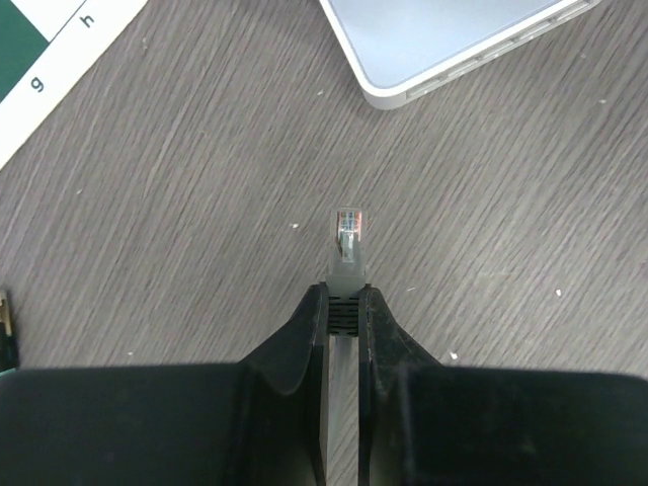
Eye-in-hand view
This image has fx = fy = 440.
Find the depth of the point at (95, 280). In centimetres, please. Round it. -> 21 centimetres.
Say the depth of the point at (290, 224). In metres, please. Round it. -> 0.19 metres.
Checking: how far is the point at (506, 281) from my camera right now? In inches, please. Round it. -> 7 inches.
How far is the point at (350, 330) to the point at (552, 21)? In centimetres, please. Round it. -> 14 centimetres.
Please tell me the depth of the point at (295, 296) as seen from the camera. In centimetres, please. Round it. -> 19 centimetres.
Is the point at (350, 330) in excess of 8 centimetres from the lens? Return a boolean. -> True
